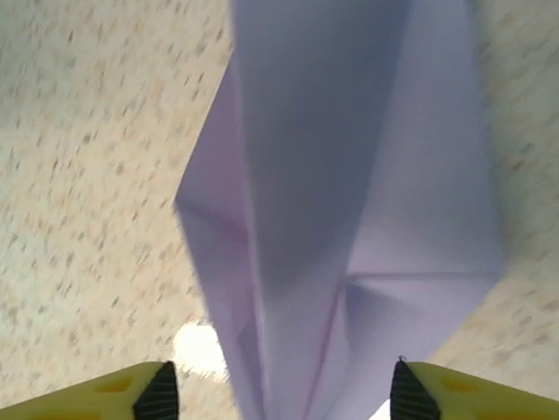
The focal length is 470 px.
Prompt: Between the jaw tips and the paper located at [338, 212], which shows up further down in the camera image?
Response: the jaw tips

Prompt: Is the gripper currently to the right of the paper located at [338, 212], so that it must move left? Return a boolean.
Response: false

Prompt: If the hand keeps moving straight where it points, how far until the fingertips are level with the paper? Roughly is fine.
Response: approximately 3 in

